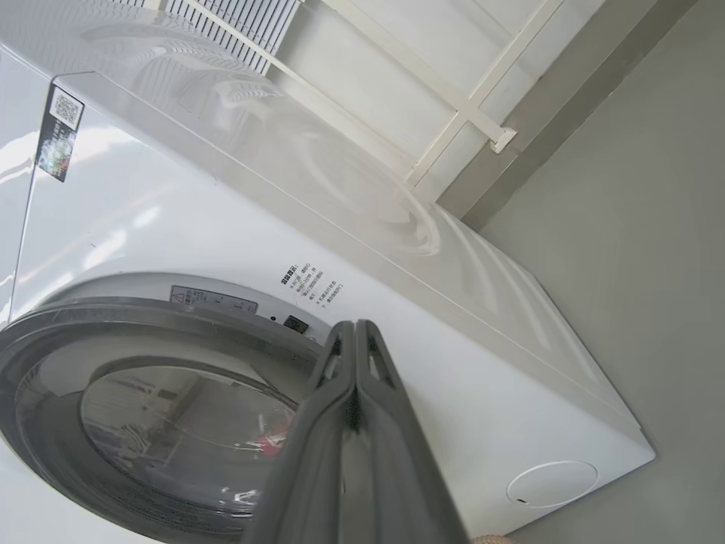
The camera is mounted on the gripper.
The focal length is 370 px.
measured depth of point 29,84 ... 22.4 centimeters
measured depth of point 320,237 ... 28.6 centimeters
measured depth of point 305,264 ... 28.8 centimeters
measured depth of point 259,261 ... 28.7 centimeters
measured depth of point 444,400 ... 35.8 centimeters
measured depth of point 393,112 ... 103.7 centimeters
